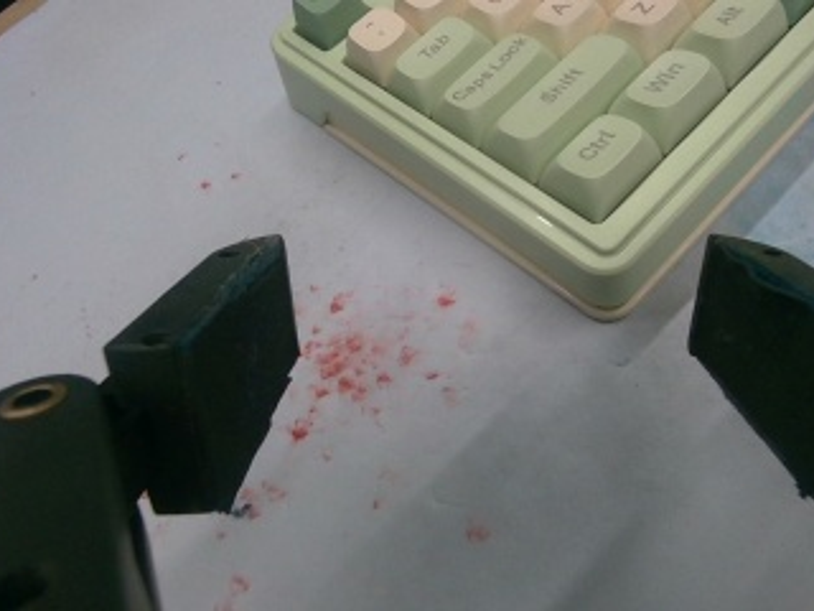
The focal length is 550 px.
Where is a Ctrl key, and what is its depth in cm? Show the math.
Position in the image: (609, 159)
Edge pixels: (565, 204), (637, 128)
Size in the image = √((637 − 565)² + (204 − 128)²) = 105 px
Actual size ≈ 2.2 cm
Depth = focal length × actual size ÷ size in the image = 550 × 2.2 ÷ 105 = 11.5 cm
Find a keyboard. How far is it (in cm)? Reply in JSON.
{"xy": [578, 120], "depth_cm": 12.7}
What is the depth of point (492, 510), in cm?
11.9
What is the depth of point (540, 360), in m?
0.13
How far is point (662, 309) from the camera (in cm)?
12.9
